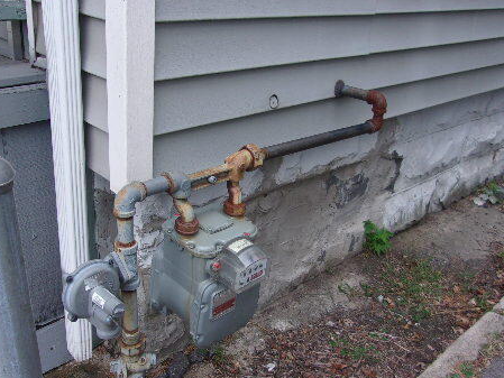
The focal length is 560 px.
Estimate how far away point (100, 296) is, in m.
1.11
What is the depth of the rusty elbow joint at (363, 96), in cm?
179.1
